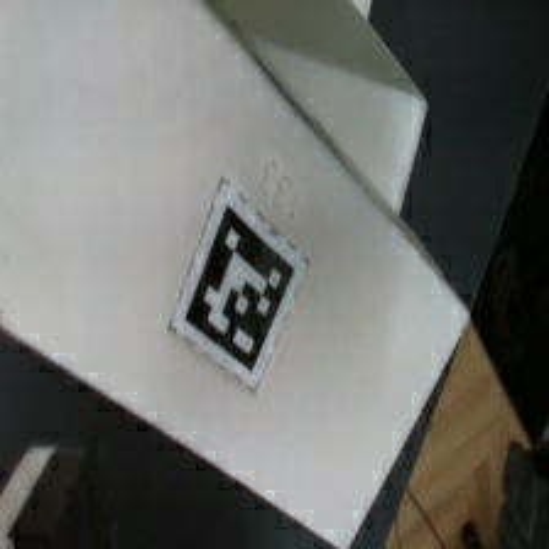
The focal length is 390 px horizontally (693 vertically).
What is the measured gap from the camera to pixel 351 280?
10.1 cm

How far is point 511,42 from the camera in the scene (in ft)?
0.889

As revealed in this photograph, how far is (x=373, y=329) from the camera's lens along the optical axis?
4.19 inches

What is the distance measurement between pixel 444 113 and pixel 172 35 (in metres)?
0.250

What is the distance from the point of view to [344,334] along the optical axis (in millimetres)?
105

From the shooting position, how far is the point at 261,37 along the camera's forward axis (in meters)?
0.110

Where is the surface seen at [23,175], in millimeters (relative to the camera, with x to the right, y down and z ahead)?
(-50, -11, 77)

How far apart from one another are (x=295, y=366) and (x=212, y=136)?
41 millimetres

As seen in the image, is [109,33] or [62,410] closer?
[109,33]

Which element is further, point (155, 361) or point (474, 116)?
point (474, 116)

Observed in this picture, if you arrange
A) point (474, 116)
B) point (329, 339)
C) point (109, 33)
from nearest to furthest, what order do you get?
1. point (109, 33)
2. point (329, 339)
3. point (474, 116)

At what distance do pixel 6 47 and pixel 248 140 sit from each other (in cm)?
4.6

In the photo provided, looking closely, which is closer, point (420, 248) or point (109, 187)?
point (109, 187)

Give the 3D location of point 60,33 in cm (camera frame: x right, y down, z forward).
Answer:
(-4.1, -2.5, 7.2)

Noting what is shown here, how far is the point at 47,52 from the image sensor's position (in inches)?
2.85

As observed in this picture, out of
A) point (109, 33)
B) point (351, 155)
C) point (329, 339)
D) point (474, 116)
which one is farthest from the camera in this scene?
point (474, 116)

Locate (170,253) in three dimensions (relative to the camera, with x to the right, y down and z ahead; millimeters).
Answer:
(-24, -2, 87)

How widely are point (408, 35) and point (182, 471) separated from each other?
26.3 centimetres

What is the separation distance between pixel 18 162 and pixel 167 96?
0.030 metres

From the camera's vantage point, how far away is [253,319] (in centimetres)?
9.7

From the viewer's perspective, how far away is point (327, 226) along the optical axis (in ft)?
0.311

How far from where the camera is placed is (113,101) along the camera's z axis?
0.253 ft

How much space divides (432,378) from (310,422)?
0.038m
